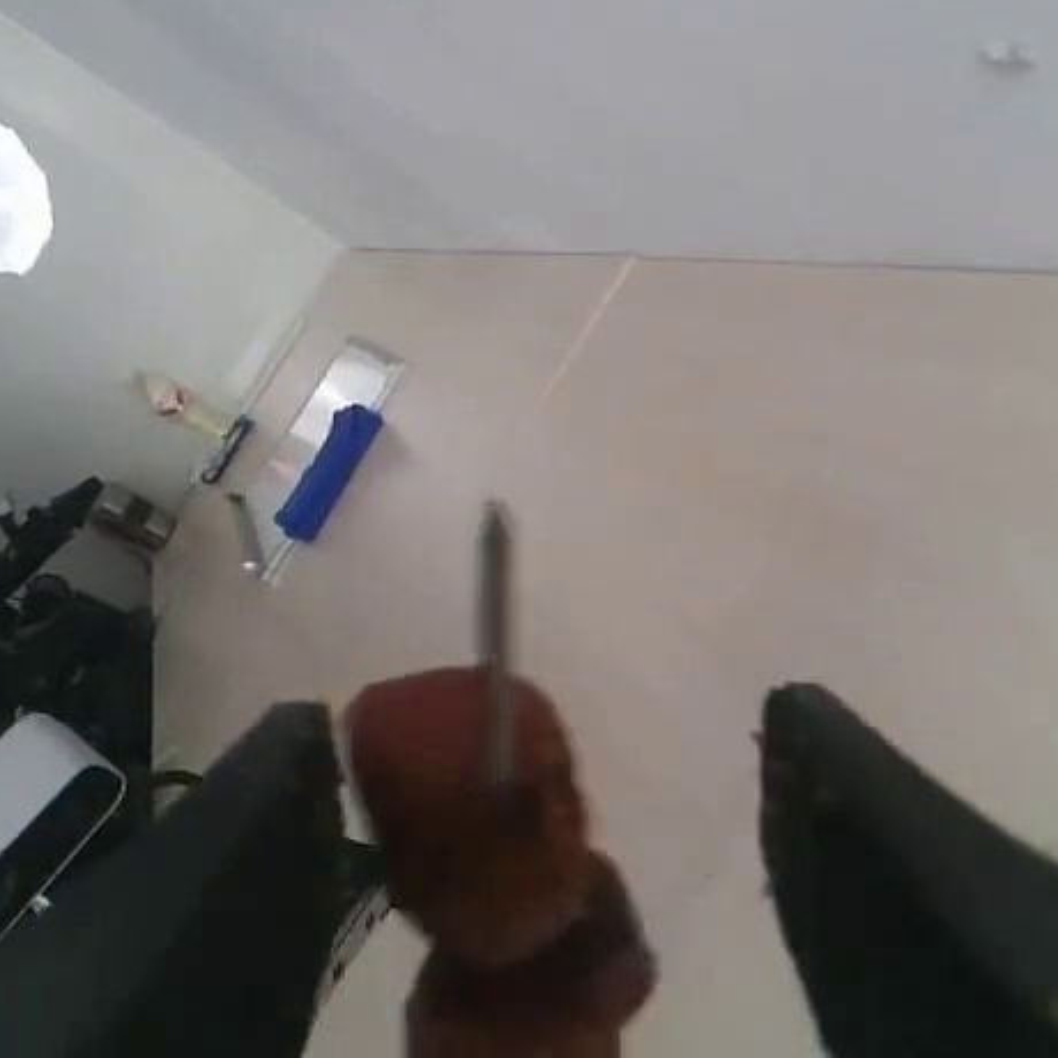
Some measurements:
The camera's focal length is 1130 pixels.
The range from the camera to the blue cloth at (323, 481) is 1226mm.
